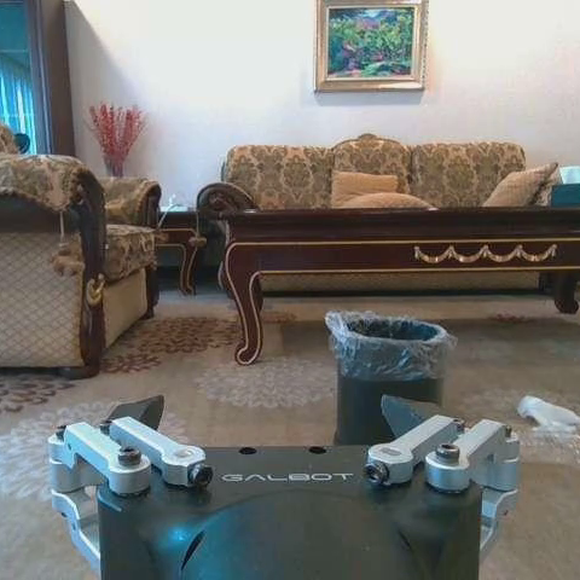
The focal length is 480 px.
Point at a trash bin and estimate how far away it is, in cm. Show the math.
Pixel: (386, 355)
Opposite edges: (337, 378), (442, 378)
Span in the image = 442 - 337 = 105 px
Physical span ≈ 20.1 cm
Distance from the camera = focal length · physical span / span in the image = 480 · 20.1 / 105 = 91.9 cm
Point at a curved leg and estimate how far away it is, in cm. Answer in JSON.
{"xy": [566, 283], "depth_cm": 224.5}
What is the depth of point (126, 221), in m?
2.09
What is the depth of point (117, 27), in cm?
343.2
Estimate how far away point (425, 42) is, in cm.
337.5
